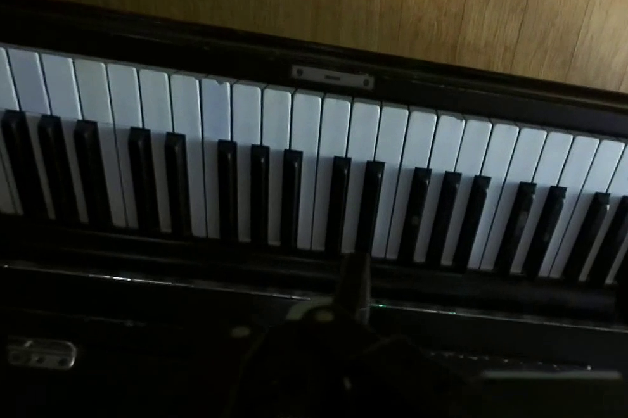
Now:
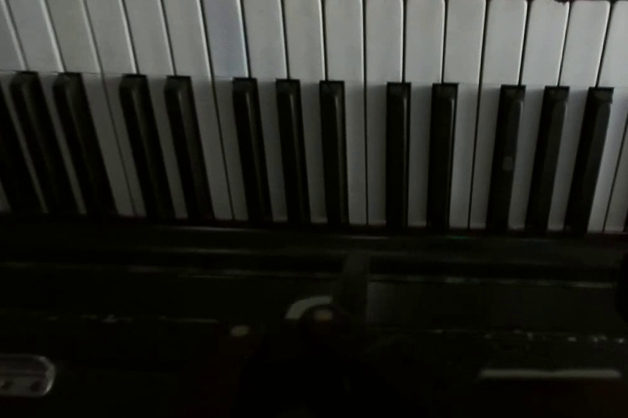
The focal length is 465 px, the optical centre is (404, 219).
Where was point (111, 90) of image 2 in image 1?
[120, 137]
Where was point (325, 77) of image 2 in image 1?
[289, 147]
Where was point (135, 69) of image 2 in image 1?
[141, 125]
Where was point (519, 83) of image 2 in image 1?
[427, 167]
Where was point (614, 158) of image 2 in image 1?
[489, 221]
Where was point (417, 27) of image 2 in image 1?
[359, 122]
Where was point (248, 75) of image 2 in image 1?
[230, 139]
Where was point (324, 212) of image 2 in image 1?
[279, 238]
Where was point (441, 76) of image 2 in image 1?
[373, 156]
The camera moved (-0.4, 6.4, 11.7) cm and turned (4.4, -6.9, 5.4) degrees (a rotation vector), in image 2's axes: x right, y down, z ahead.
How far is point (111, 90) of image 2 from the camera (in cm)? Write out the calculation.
In image 1: (120, 137)
Lens distortion: small
Corrected for the turn = (120, 137) rotated by (-4.4, 6.9, -5.4) degrees = (190, 200)
Shift in y = 200 - 90 = 110 px
Pixels from centre = 200 - 219 = -19 px
Depth = (focal length · move down - pixels from centre · move ahead) / shift = (465 · 6.4 - (-19) · 11.7) / 110 = (2976 - (-222.3)) / 110 = 3198.3 / 110 = 29.1 cm
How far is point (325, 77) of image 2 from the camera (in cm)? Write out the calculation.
In image 1: (289, 147)
Lens distortion: small
Corrected for the turn = (289, 147) rotated by (-4.4, 6.9, -5.4) degrees = (343, 193)
Shift in y = 193 - 77 = 116 px
Pixels from centre = 193 - 219 = -26 px
Depth = (focal length · move down - pixels from centre · move ahead) / shift = (465 · 6.4 - (-26) · 11.7) / 116 = (2976 - (-304.2)) / 116 = 3280.2 / 116 = 28.3 cm
